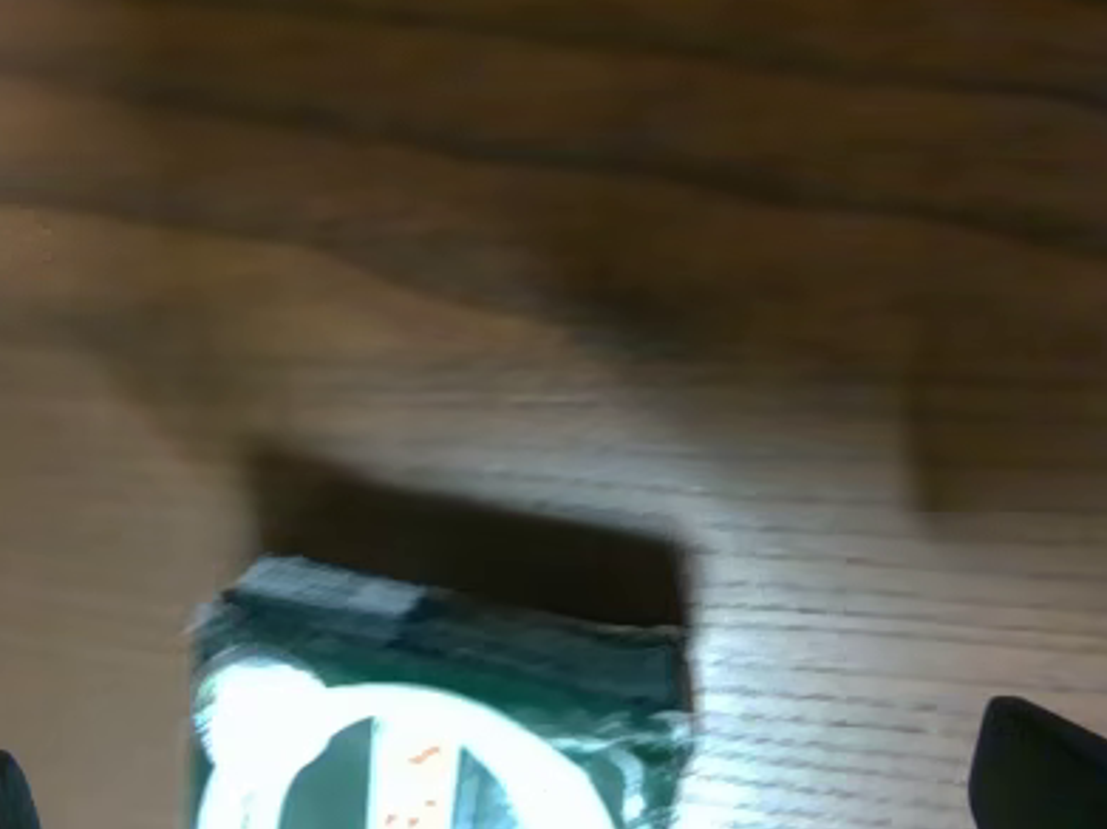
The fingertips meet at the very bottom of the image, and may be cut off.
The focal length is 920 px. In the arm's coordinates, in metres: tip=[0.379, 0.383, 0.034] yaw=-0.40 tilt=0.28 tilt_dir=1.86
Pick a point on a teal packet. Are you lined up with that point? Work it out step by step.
Teal packet: pixel (443, 745)
Spot straight below the gripper: (498, 739)
Gap right in the image: about -0.007 m
Gap up in the image: about -0.002 m
Image right, in the arm's axes = (cos(yaw), sin(yaw)) = (cos(-0.40), sin(-0.40)) = (0.921, -0.389)
Image up, in the arm's axes = (-sin(yaw), cos(yaw)) = (0.389, 0.921)
Move = gap right * image right + gap up * image up = -0.007 * (0.921, -0.389) + (-0.002) * (0.389, 0.921) = (-0.007, 0.001) m
New position = tip + move = (0.379, 0.383) + (-0.007, 0.001) = (0.372, 0.384) m
Distance to move = sqrt((-0.007)^2 + 0.001^2) = 0.007 m
Lined up (within 0.02 m)? 0.007 < 0.02, so yes
